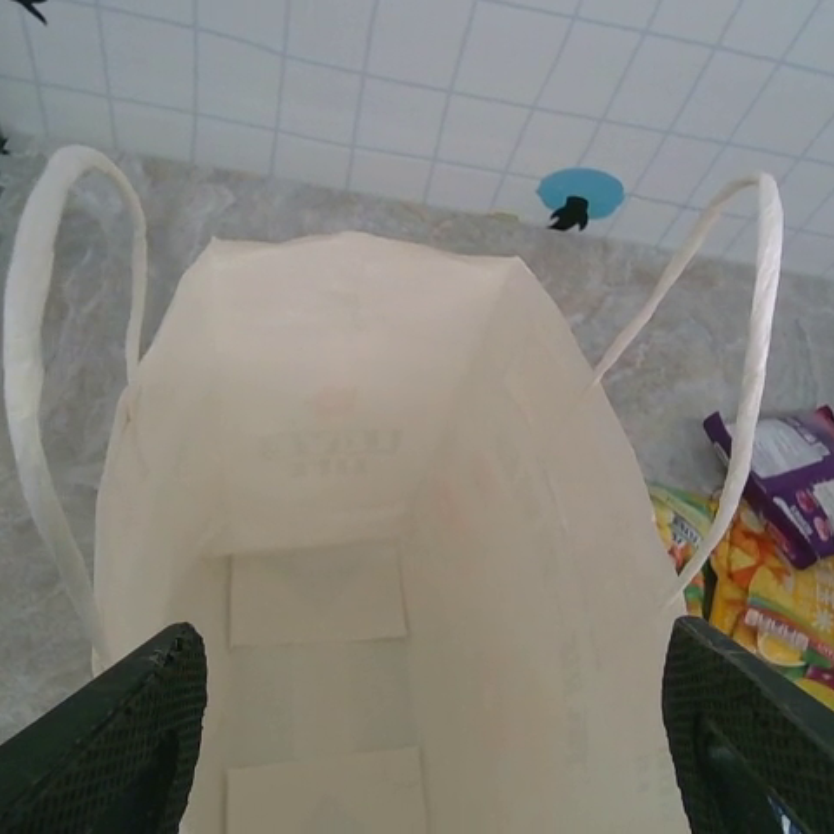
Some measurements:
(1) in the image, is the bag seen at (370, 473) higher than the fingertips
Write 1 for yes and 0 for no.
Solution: 1
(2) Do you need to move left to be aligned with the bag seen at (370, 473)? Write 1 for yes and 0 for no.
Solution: 1
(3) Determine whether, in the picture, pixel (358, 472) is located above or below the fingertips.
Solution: above
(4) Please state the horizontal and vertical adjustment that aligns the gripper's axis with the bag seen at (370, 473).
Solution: left 3.3 cm, down 13.0 cm
